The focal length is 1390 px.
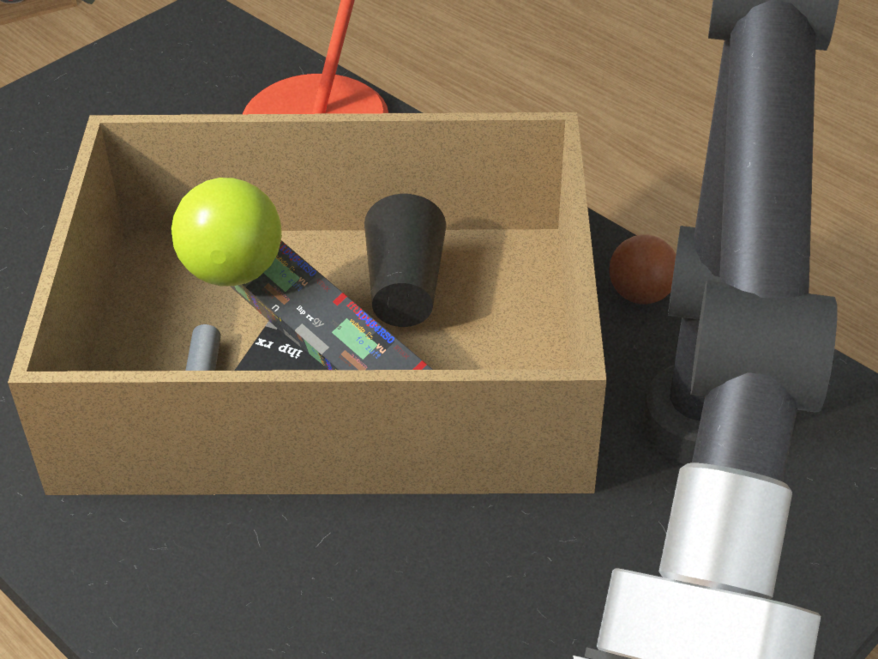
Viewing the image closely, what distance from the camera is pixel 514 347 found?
111.5cm

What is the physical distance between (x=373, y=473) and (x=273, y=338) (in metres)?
0.153

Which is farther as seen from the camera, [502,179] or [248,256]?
[502,179]

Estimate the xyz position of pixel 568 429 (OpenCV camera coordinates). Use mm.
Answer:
(89, 69, 964)

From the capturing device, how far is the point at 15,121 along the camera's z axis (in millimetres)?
1343

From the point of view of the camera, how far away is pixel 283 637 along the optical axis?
0.930 metres

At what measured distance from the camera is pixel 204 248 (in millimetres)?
1012

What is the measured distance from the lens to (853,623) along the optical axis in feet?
3.059

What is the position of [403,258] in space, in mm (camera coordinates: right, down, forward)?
(-28, -56, 1101)

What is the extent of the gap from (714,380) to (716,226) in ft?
0.646

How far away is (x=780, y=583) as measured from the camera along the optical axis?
3.135ft

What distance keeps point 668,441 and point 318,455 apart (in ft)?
0.838

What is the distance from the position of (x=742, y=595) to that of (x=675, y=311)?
295 millimetres

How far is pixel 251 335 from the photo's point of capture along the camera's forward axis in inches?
44.42

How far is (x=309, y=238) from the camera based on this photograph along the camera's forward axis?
1.212 metres

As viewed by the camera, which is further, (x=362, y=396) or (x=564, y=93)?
(x=564, y=93)

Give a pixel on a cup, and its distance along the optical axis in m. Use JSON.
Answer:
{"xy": [404, 257], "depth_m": 1.101}

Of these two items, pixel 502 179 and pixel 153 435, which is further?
pixel 502 179
